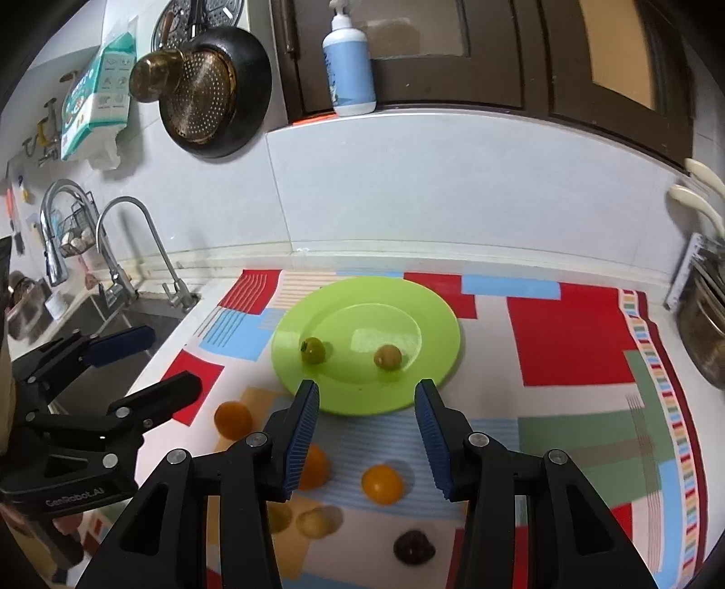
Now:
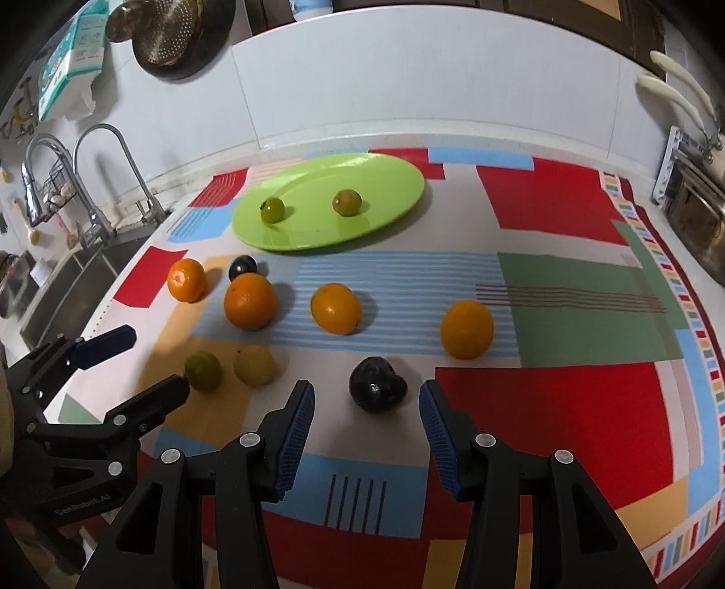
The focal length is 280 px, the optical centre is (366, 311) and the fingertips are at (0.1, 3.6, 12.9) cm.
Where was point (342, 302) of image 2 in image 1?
[386, 481]
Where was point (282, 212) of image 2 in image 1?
[323, 355]
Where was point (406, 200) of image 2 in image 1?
[443, 358]
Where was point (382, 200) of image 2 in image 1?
[419, 350]
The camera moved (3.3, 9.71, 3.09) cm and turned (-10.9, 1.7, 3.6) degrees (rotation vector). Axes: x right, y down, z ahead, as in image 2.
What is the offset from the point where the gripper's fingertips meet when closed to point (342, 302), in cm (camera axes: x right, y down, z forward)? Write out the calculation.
In image 1: (386, 481)
Lens distortion: too large to triangulate
Depth by eye ~ 16.6 cm
Right of the camera = (x - centre x) * depth / focal length = (342 - 366) * 16.6 / 280 = -1.4 cm
Down from the camera = (y - centre y) * depth / focal length = (302 - 311) * 16.6 / 280 = -0.5 cm
From the fingertips = (right, down, depth) - fingertips = (-1.4, -0.5, 16.6) - (0.1, 3.6, 12.9) = (-1.5, -4.1, 3.7) cm
If I closed now, would that point be between the fingertips? no
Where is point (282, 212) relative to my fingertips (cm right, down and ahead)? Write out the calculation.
In image 1: (323, 355)
Lens distortion: too large to triangulate
Depth by eye ~ 26.9 cm
Right of the camera ~ -8.7 cm
Down from the camera ~ -10.4 cm
From the fingertips = (right, down, depth) - fingertips = (-8.7, -10.4, 26.9) - (0.1, 3.6, 12.9) = (-8.8, -14.0, 14.0) cm
If I closed now, would that point be between the fingertips? no
